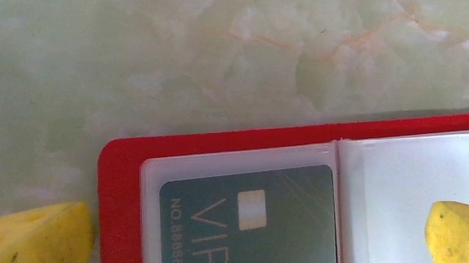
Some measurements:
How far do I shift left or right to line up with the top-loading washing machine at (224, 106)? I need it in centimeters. no top-loading washing machine in view
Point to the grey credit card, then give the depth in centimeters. (254, 229), 10.1 centimeters
